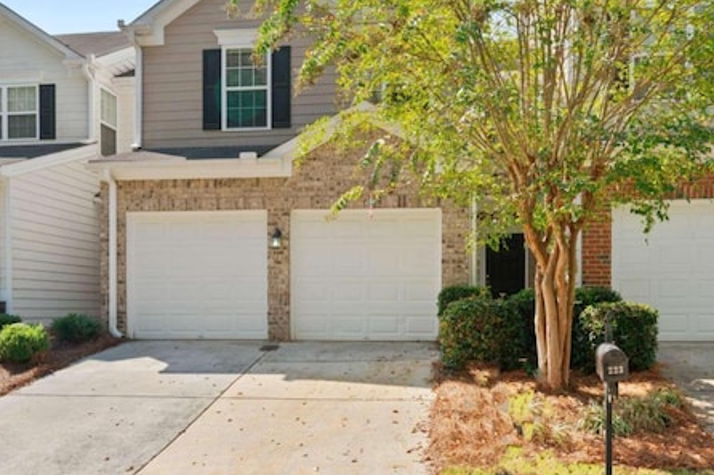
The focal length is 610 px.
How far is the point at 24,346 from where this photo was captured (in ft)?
29.6

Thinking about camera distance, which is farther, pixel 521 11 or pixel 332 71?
pixel 332 71

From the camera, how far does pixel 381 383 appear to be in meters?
8.11

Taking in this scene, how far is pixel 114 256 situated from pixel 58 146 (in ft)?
10.9

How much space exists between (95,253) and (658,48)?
41.0 feet

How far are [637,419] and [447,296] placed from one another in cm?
408

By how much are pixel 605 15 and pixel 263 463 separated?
543 cm

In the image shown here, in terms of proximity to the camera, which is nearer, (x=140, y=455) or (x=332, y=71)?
(x=140, y=455)

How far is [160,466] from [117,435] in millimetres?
1079

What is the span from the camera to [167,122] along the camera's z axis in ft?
39.9

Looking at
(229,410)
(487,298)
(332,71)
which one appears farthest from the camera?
(332,71)

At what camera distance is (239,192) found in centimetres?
1087

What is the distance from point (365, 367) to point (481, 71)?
4.66m

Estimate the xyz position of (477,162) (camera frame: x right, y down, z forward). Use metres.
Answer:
(1.39, -0.87, 7.03)

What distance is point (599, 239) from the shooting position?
10333 millimetres

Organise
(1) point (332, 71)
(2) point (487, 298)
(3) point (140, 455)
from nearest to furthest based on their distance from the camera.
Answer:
(3) point (140, 455) < (2) point (487, 298) < (1) point (332, 71)

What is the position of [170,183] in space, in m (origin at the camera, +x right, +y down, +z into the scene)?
(-3.40, -0.99, 10.95)

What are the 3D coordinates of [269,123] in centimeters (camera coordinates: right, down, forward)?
(-173, -226, 1193)

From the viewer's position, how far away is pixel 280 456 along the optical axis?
19.0 ft

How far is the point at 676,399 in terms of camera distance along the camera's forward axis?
6.71m

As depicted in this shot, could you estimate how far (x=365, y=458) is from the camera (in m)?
5.72

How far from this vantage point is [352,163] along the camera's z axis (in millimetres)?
10622

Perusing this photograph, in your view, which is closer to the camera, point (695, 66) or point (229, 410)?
point (695, 66)
